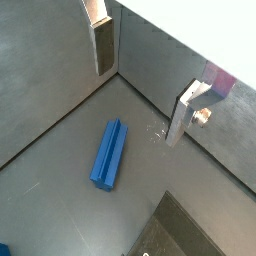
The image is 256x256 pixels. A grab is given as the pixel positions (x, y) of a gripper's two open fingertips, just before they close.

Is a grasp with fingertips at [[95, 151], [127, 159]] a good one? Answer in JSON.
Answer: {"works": true}

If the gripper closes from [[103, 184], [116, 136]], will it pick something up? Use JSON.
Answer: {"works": false, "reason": "too_narrow"}

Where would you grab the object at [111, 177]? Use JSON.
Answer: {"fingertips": [[95, 151], [127, 161]]}

